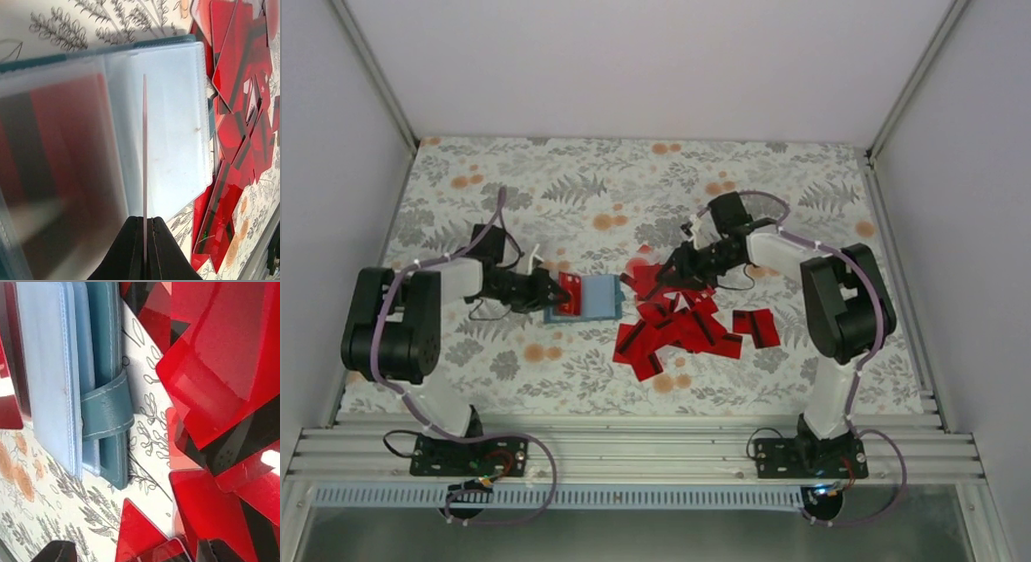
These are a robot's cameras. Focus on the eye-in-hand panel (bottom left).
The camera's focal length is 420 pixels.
(1) Camera distance of the card holder at pixel x=106, y=414?
Solution: about 18.2 centimetres
(2) Camera distance of the surface at x=244, y=526?
Solution: about 14.9 centimetres
(3) Camera distance of the surface at x=121, y=329?
Solution: about 17.6 centimetres
(4) Camera distance of the surface at x=47, y=365?
Solution: about 19.9 centimetres
(5) Camera distance of the surface at x=245, y=551?
Solution: about 15.3 centimetres
(6) Camera distance of the surface at x=206, y=510?
Solution: about 16.3 centimetres
